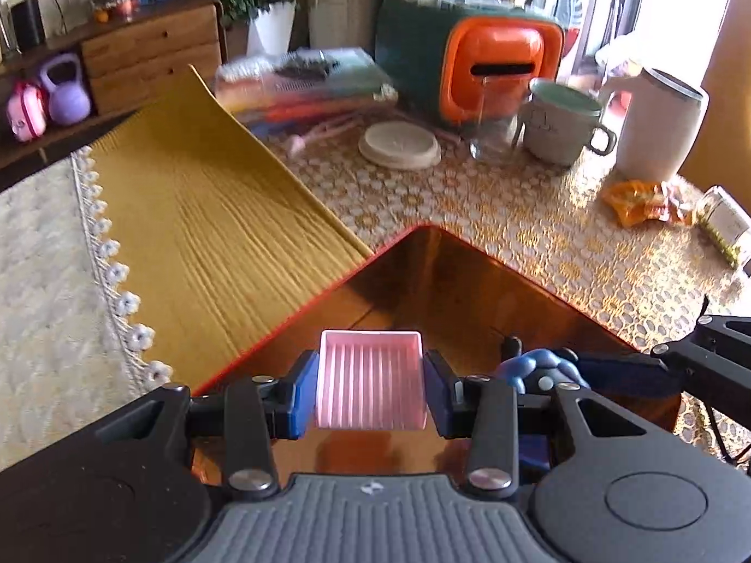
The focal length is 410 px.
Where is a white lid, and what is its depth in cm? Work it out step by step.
Position in the image: (401, 145)
Edges: (357, 143), (440, 147)
Apparent span = √((440 - 357)² + (147 - 143)²) = 83 px
True span ≈ 8.3 cm
Depth = focal length × true span / apparent span = 410 × 8.3 / 83 = 41.0 cm
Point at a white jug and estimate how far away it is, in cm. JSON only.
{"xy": [658, 126], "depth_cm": 34.2}
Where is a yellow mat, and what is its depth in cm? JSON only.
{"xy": [200, 220], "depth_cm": 32.1}
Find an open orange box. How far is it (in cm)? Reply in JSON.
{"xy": [483, 274], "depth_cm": 22.7}
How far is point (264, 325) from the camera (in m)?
0.25
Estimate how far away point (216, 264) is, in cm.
28.8
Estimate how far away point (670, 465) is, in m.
0.05
